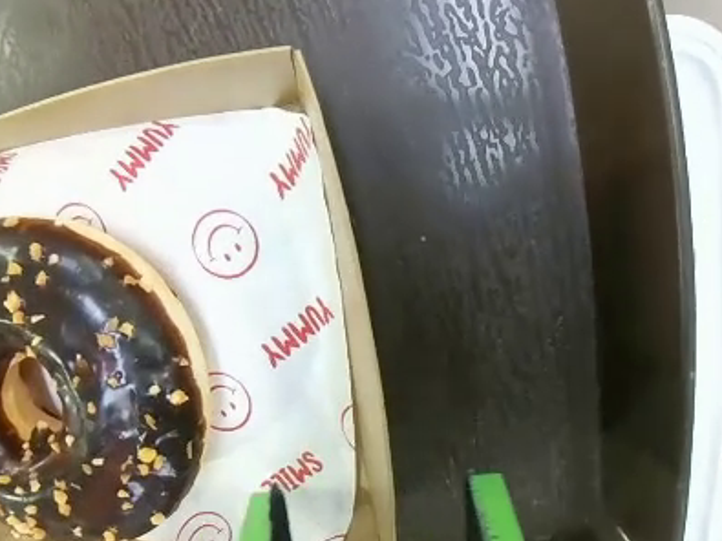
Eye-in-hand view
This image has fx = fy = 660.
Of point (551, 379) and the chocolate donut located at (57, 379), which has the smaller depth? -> chocolate donut located at (57, 379)
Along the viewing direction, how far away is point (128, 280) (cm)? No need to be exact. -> 14
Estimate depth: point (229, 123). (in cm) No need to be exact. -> 16
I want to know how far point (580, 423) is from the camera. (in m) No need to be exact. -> 0.20
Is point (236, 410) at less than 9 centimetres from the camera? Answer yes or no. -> No.
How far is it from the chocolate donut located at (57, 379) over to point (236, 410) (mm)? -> 45
